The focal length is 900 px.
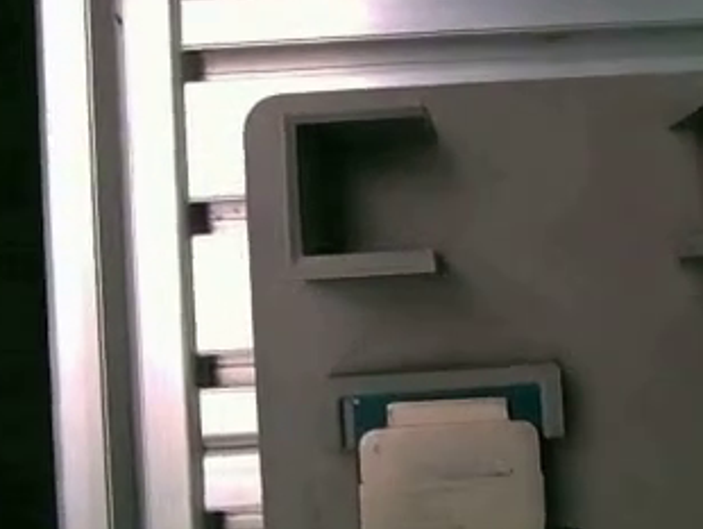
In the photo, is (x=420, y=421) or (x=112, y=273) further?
(x=112, y=273)

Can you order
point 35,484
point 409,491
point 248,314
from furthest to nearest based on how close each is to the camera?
point 35,484 > point 248,314 > point 409,491

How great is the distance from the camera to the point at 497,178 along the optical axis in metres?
0.23

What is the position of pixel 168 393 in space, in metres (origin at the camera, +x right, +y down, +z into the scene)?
(-0.046, 0.033, 0.241)

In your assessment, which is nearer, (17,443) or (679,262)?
(679,262)

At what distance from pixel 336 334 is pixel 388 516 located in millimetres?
47

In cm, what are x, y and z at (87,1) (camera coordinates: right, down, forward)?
(-6.8, -6.9, 24.2)

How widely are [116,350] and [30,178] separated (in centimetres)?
93.4

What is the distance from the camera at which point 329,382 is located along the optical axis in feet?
0.72

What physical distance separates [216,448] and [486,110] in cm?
11.2

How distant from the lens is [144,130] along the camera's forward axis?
0.24 meters

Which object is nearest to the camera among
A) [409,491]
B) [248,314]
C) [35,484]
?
[409,491]

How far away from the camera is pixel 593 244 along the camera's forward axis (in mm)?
223

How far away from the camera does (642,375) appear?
0.22m

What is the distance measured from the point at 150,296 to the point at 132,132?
43 mm

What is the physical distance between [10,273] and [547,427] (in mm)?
1010

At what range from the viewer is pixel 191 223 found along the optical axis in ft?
0.80

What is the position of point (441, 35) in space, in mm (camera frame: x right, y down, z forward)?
(24, -60, 233)

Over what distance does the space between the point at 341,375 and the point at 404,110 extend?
0.239 feet

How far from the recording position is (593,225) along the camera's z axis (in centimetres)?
22.3

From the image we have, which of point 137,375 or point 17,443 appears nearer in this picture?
point 137,375

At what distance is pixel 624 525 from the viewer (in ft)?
0.73

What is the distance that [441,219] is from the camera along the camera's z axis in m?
0.23
